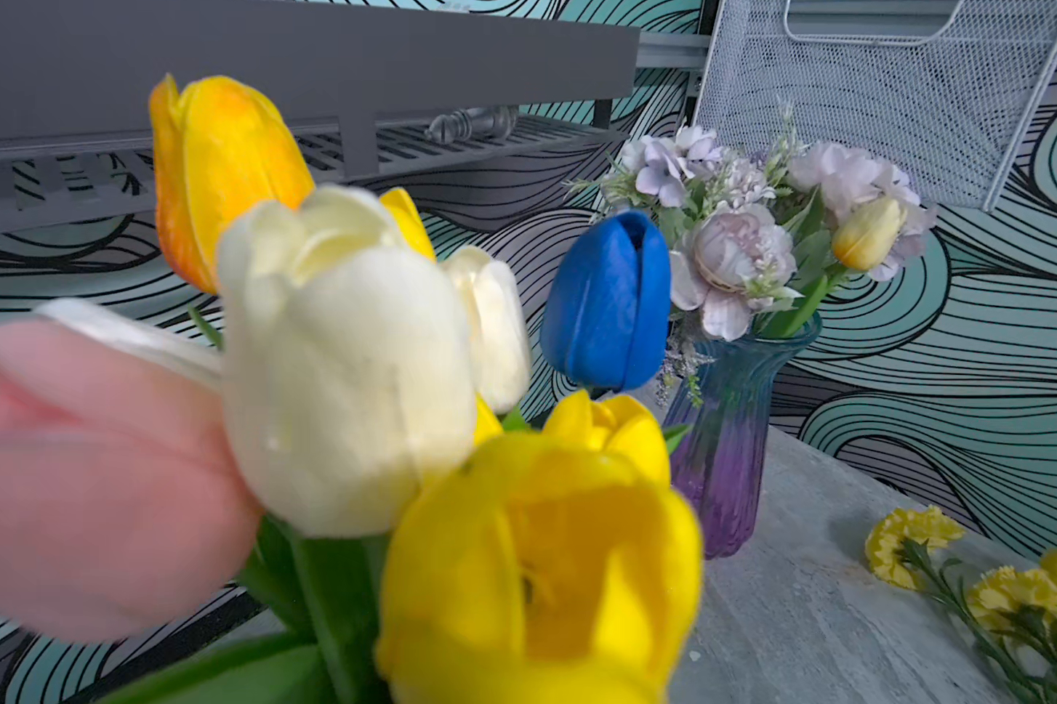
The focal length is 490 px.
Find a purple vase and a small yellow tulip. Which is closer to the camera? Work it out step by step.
Purple vase: pixel (716, 462), depth ≈ 41.4 cm
Small yellow tulip: pixel (227, 153), depth ≈ 9.9 cm
Comparison: 9.9 < 41.4
Closer: small yellow tulip
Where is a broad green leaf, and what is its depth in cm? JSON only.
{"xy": [260, 677], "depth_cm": 7.5}
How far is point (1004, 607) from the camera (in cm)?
38.2
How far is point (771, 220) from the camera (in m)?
0.264
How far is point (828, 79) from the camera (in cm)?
44.7
